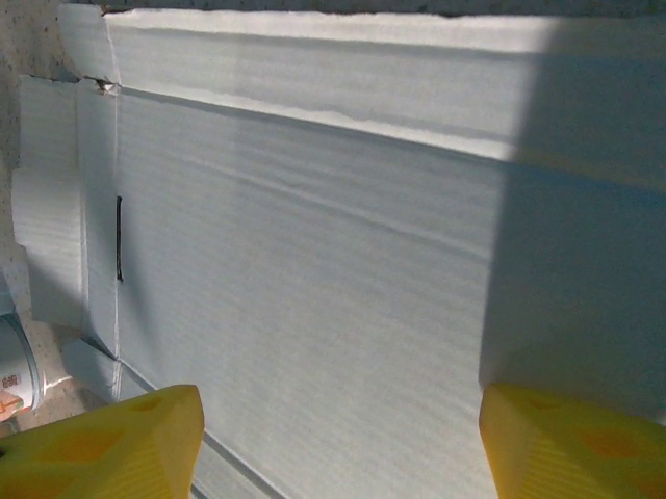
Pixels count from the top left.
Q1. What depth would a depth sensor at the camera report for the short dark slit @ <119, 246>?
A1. 18.8 centimeters.

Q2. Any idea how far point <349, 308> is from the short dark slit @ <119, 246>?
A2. 12.7 centimeters.

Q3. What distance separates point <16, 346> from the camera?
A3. 27.8 centimeters.

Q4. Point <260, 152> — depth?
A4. 12.7 centimeters.

